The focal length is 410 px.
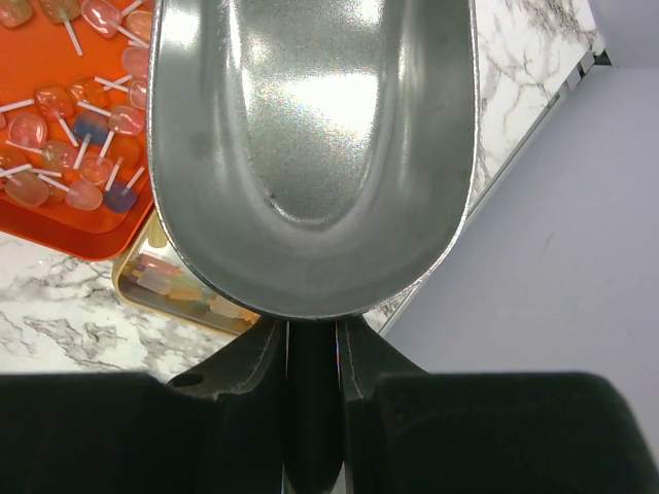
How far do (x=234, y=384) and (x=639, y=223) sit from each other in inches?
19.09

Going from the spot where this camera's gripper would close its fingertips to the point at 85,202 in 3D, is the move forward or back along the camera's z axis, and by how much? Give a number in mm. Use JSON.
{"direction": "forward", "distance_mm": 137}

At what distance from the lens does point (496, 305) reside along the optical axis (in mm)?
472

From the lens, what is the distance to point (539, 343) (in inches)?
16.61

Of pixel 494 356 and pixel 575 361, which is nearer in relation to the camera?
pixel 575 361

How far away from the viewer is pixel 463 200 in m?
0.101

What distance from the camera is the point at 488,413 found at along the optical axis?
0.105 ft

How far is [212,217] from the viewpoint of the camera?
0.103 meters

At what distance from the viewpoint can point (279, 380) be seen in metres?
0.091

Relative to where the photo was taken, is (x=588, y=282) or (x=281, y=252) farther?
(x=588, y=282)

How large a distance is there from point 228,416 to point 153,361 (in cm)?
36.8

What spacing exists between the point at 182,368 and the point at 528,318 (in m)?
0.366

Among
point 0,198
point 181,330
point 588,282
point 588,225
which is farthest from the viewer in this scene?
point 588,225

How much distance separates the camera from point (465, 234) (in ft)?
1.794

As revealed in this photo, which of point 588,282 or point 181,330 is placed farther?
point 588,282

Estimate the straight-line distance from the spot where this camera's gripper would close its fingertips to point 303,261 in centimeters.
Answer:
4.0

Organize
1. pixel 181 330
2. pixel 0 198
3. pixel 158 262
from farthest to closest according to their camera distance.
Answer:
pixel 181 330 > pixel 158 262 > pixel 0 198

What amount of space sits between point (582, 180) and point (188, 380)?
0.532 metres

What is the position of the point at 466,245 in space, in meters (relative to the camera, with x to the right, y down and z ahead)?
(0.179, -0.005, 0.536)

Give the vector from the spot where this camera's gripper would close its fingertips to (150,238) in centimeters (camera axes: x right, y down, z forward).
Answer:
(-13.8, -2.8, 17.1)

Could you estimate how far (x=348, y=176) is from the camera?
0.117 m

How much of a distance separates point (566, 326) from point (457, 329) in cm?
11.8

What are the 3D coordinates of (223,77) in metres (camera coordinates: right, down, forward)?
(-0.027, -0.043, 0.102)

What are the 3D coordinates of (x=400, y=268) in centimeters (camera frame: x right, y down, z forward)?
(1.8, 0.5, 10.8)

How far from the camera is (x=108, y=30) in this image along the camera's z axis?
257 mm

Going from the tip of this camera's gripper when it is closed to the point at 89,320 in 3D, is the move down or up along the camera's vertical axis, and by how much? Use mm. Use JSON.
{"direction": "down", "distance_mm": 39}

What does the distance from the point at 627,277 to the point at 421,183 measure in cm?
39.8
